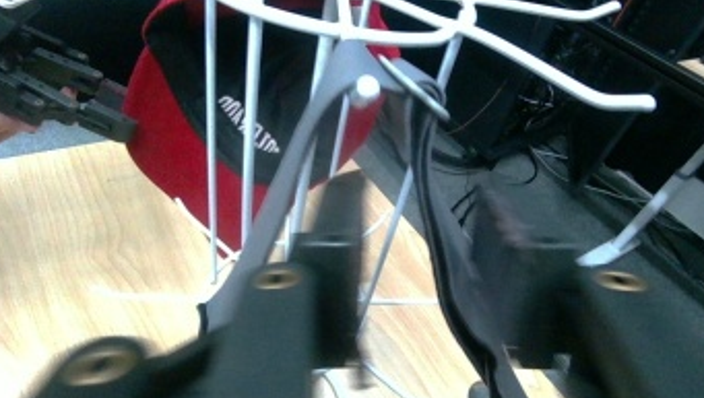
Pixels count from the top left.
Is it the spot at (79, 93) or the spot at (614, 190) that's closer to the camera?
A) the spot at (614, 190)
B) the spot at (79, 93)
B

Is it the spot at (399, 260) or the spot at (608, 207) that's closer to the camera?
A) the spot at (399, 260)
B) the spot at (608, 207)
A

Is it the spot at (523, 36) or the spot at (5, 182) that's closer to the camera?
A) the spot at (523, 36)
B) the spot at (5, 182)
B

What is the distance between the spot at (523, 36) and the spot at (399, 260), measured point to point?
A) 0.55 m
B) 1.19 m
B

